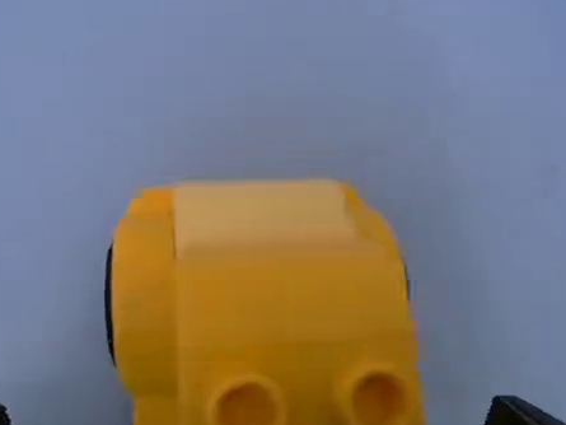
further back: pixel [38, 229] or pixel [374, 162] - Pixel [374, 162].
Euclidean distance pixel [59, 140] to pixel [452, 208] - 10.8 cm.
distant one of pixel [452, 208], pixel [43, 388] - Pixel [452, 208].
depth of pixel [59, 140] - 12.5 cm.
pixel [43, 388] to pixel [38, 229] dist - 3.9 cm.
